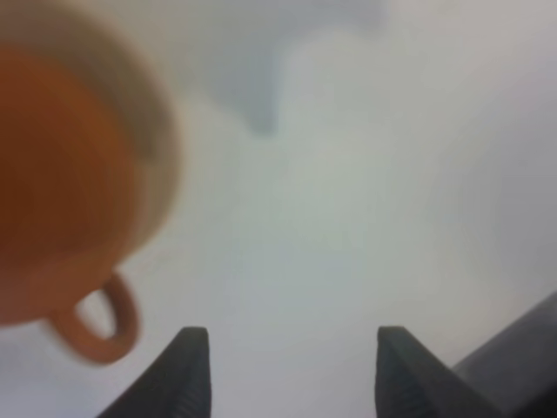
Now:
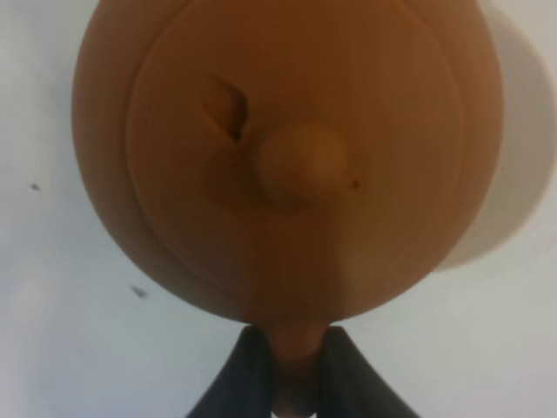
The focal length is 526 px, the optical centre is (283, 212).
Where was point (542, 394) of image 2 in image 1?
[287, 376]
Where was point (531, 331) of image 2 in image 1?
[254, 318]
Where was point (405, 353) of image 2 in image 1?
[133, 365]
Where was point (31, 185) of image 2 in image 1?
out of view
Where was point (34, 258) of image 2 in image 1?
out of view
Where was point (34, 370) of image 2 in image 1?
out of view
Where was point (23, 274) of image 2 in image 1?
out of view
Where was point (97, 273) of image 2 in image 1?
out of view
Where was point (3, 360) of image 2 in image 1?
out of view
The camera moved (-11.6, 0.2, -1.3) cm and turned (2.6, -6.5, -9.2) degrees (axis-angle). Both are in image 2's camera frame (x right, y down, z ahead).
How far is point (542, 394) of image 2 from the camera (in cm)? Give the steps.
In image 1: (287, 376)
Lens distortion: small
With the camera's turn undone = (287, 376) rotated by (-2.6, 6.5, 9.2) degrees = (318, 407)
Disparity in x = 318 - 542 = -224 px
Pixels from centre = 318 - 283 = 35 px
Depth = (focal length · move right - pixels from centre · move ahead) / disparity = (526 · (-11.6) - 35 · (-1.3)) / (-224) = (-6101.6 - (-45.5)) / (-224) = -6056.1 / (-224) = 27.0 cm
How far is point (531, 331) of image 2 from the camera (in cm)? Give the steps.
In image 1: (254, 318)
Lens distortion: small
With the camera's turn undone = (254, 318) rotated by (-2.6, 6.5, 9.2) degrees = (295, 342)
Disparity in x = 295 - 531 = -236 px
Pixels from centre = 295 - 283 = 12 px
Depth = (focal length · move right - pixels from centre · move ahead) / disparity = (526 · (-11.6) - 12 · (-1.3)) / (-236) = (-6101.6 - (-15.6)) / (-236) = -6086 / (-236) = 25.8 cm
